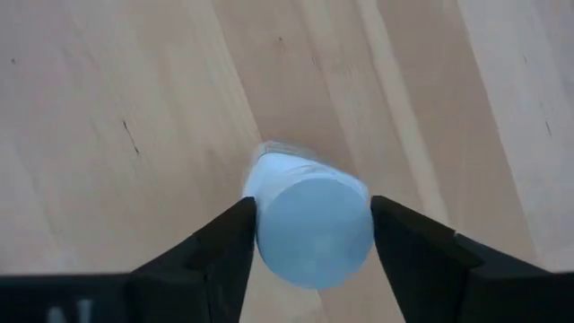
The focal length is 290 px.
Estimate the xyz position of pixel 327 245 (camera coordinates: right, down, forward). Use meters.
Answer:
(0.013, 0.027, 0.092)

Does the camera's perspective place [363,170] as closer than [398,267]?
No

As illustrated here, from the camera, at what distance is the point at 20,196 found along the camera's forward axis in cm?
17.7

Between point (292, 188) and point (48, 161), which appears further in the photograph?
point (48, 161)

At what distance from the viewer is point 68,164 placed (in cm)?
17.7

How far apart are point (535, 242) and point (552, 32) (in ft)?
0.436

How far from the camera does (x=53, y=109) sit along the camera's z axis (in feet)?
0.574

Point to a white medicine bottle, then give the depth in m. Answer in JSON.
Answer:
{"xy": [311, 229], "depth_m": 0.091}

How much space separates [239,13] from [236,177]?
3.92 inches

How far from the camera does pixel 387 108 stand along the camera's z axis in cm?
18.0

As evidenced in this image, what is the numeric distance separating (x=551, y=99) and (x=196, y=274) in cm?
23.1

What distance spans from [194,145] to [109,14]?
0.306 ft

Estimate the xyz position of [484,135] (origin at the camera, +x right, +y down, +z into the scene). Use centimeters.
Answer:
(12.5, -1.5, 18.2)

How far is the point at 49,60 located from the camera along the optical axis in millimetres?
174

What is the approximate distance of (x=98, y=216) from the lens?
17.9cm

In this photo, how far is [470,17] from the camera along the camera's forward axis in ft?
0.583

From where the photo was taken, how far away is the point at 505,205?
0.605 ft
